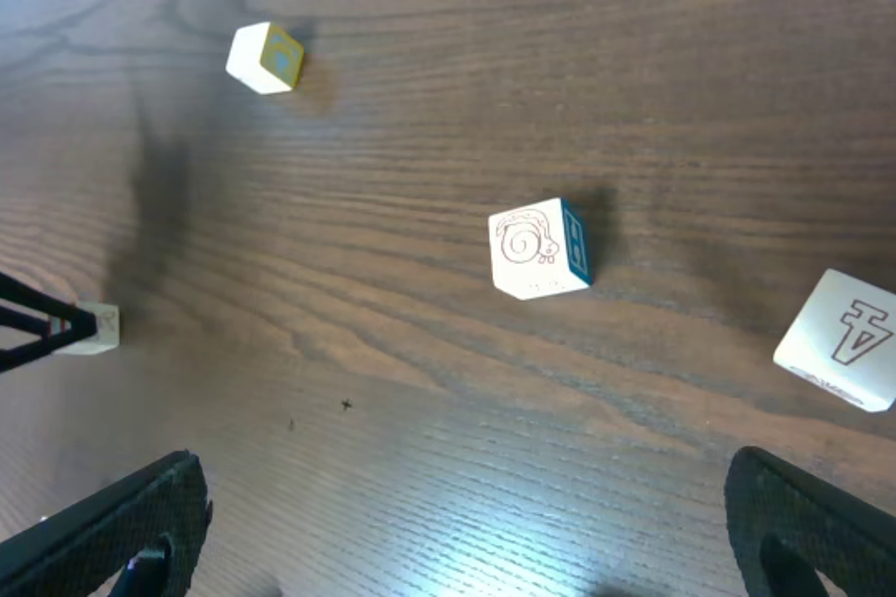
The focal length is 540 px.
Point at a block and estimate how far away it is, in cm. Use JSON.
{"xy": [863, 332], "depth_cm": 14.9}
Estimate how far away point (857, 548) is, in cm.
6.2
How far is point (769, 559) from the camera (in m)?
0.079
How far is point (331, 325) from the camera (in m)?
0.285
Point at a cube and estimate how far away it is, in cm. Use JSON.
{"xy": [266, 57], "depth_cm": 32.1}
